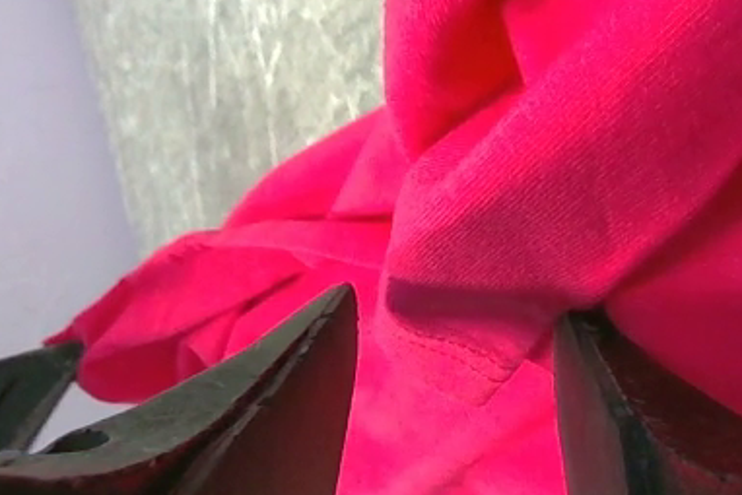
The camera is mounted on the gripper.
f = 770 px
Operator: Are my fingertips within 3 centimetres of the cloth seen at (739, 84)?
Robot: no
